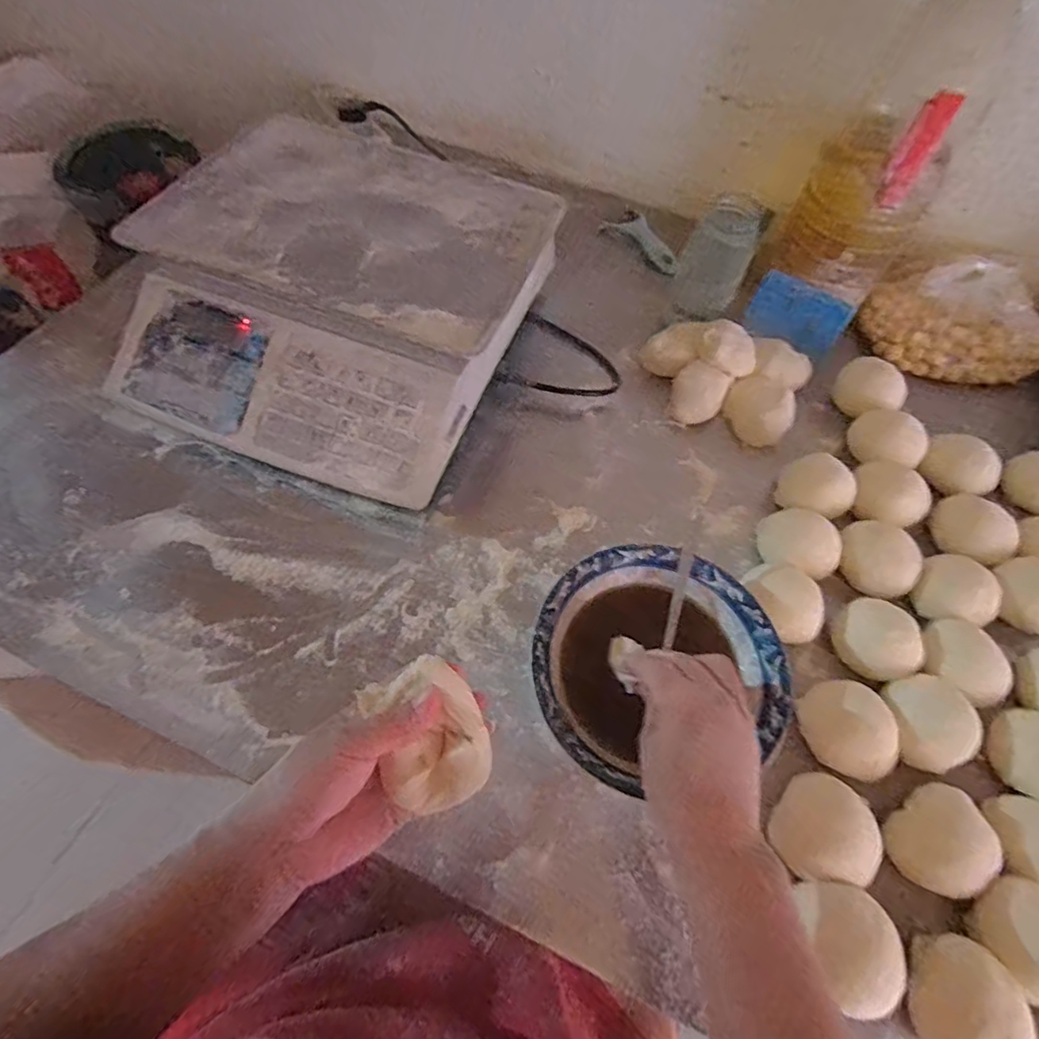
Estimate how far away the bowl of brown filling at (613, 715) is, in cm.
40.6
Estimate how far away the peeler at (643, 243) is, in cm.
70.0
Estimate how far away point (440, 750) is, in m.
0.30
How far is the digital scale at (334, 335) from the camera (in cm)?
54.1
